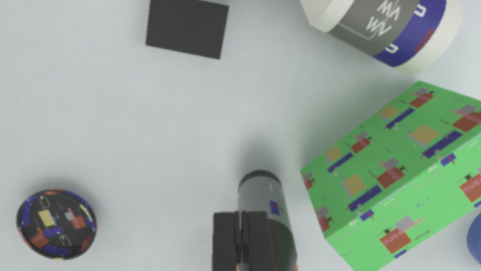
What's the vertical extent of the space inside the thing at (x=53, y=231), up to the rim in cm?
1.5
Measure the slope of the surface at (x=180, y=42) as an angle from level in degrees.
0
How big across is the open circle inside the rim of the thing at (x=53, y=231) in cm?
7.8
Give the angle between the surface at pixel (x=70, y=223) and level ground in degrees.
0
